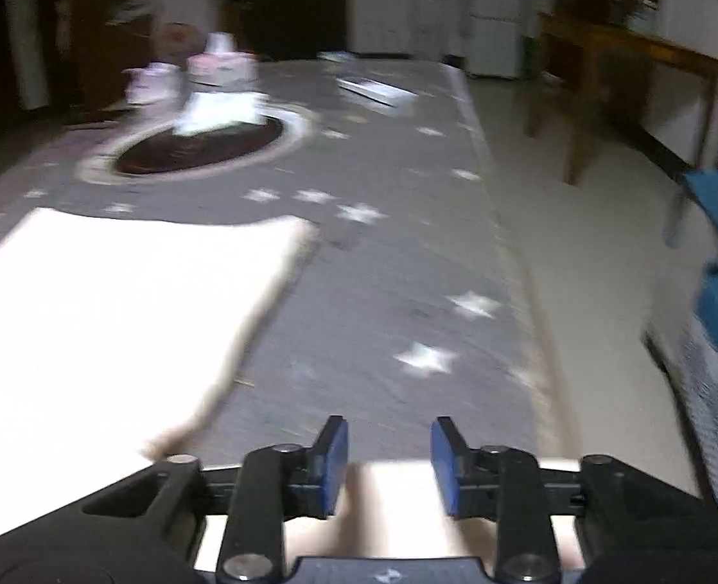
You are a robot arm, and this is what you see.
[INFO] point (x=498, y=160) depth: 2.32 meters
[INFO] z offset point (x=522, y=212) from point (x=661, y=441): 0.95 meters
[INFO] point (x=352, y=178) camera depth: 0.42 meters
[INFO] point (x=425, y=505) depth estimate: 0.17 meters
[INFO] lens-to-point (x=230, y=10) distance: 3.80 meters
